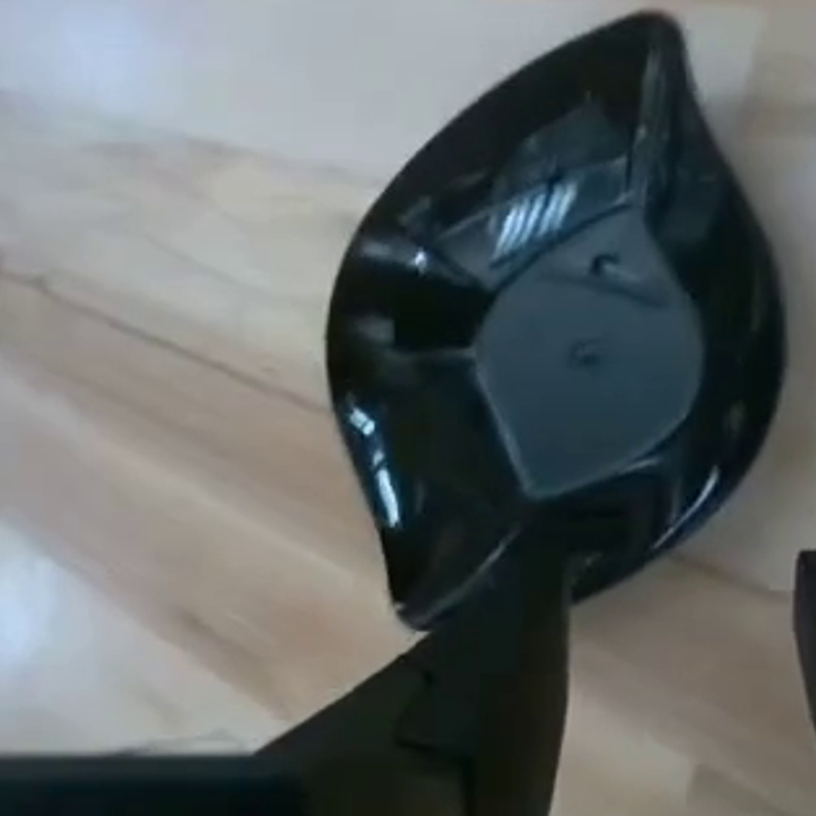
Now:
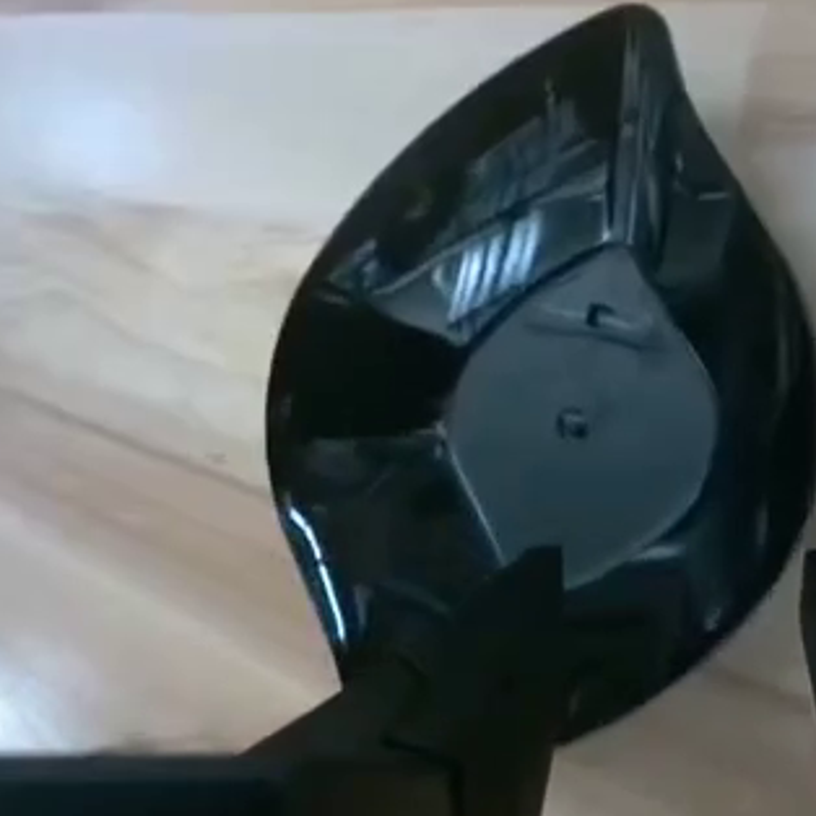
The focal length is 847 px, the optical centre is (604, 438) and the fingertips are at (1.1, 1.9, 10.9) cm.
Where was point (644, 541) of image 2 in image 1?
[633, 456]
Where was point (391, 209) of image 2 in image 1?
[443, 166]
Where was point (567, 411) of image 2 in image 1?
[579, 344]
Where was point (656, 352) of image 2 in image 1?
[653, 297]
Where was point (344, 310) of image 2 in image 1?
[402, 249]
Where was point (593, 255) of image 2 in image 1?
[613, 213]
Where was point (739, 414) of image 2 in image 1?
[718, 348]
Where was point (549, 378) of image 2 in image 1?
[563, 316]
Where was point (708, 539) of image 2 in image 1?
[683, 451]
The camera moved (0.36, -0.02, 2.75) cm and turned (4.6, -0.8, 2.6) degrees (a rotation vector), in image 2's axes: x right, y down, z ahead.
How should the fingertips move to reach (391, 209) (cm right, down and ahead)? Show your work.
Match in image 1: (443, 166)
Lens distortion: small
With the camera's turn undone = (443, 166) rotated by (-4.6, 0.8, -2.6) degrees = (448, 247)
Shift in x = 448 - 391 = 57 px
Pixels from centre = 448 - 604 = -156 px
Depth = (focal length * move right - pixels from centre * move ahead) / shift = (847 * 0.36 - (-156) * 2.75) / 57 = (304.92 - (-429)) / 57 = 733.92 / 57 = 12.9 cm
Right of the camera = (x - centre x) * depth / focal length = (391 - 604) * 12.9 / 847 = -3.2 cm
Down from the camera = (y - centre y) * depth / focal length = (209 - 438) * 12.9 / 847 = -3.5 cm
Offset = (right, down, depth) - fingertips = (-3.2, -3.5, 12.9) - (1.1, 1.9, 10.9) = (-4.3, -5.4, 2.0) cm
Between the fingers? no
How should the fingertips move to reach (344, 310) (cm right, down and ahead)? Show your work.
Match in image 1: (402, 249)
Lens distortion: small
With the camera's turn undone = (402, 249) rotated by (-4.6, 0.8, -2.6) degrees = (411, 329)
Shift in x = 411 - 344 = 67 px
Pixels from centre = 411 - 604 = -193 px
Depth = (focal length * move right - pixels from centre * move ahead) / shift = (847 * 0.36 - (-193) * 2.75) / 67 = (304.92 - (-530.75)) / 67 = 835.67 / 67 = 12.5 cm
Right of the camera = (x - centre x) * depth / focal length = (344 - 604) * 12.5 / 847 = -3.8 cm
Down from the camera = (y - centre y) * depth / focal length = (310 - 438) * 12.5 / 847 = -1.9 cm
Offset = (right, down, depth) - fingertips = (-3.8, -1.9, 12.5) - (1.1, 1.9, 10.9) = (-4.9, -3.8, 1.6) cm
Between the fingers? no
